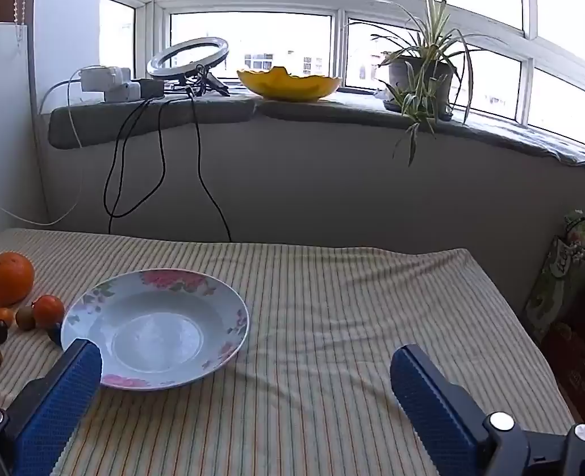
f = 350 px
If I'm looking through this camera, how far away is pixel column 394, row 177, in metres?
~0.622 m
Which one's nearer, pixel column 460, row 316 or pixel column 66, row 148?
pixel column 460, row 316
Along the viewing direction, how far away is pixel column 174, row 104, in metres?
~0.553 m
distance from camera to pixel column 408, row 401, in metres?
~0.093 m
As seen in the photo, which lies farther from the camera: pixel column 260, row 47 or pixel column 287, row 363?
pixel column 260, row 47
